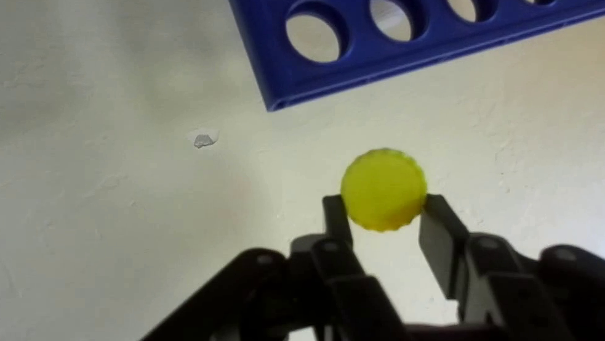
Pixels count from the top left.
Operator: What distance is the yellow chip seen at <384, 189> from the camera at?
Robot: 6.5 inches
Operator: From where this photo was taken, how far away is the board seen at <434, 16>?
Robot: 7.0 inches
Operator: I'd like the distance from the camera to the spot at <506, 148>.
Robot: 15.6 inches
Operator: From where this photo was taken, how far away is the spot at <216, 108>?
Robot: 12.2 inches
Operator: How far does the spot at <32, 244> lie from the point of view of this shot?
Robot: 10.3 inches
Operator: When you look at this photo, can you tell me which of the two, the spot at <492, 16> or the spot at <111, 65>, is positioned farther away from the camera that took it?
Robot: The spot at <111, 65>
